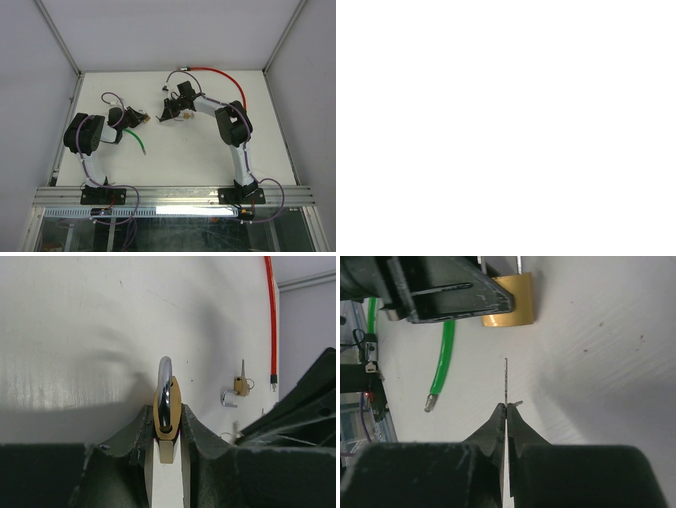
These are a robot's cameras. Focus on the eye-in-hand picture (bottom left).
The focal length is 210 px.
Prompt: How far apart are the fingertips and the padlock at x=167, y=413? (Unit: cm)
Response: 3.6cm

